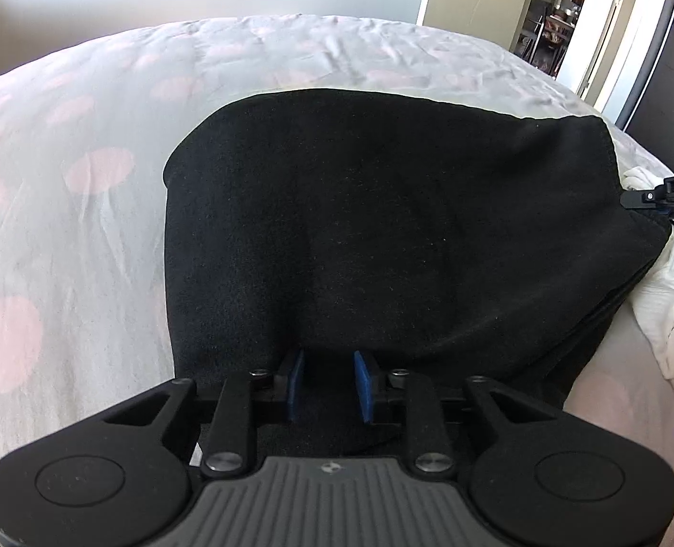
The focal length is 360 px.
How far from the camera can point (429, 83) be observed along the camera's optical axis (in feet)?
1.670

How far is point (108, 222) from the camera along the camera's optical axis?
0.767 feet

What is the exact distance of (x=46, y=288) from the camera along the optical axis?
0.190 meters

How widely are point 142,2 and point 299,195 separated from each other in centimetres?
169.2

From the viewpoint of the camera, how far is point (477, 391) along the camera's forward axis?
3.44 inches

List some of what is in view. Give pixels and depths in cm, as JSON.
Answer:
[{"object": "bedspread", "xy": [67, 203], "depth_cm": 23.8}, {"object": "black garment", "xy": [391, 232], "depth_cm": 18.3}]

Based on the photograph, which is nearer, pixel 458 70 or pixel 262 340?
pixel 262 340

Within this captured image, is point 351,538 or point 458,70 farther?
point 458,70

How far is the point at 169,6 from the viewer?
113.7cm

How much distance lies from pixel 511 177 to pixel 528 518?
23.6cm

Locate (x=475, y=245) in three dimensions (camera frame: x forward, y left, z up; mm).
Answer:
(196, -80, 16)

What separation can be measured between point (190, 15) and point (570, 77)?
3.004 m

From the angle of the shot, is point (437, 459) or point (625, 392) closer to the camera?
point (437, 459)

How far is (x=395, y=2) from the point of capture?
1.439 meters

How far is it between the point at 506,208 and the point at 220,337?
0.187 m

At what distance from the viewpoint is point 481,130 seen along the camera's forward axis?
9.05 inches

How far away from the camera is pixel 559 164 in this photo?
0.805 ft

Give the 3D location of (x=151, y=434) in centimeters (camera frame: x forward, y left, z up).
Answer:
(6.3, 3.9, -3.4)
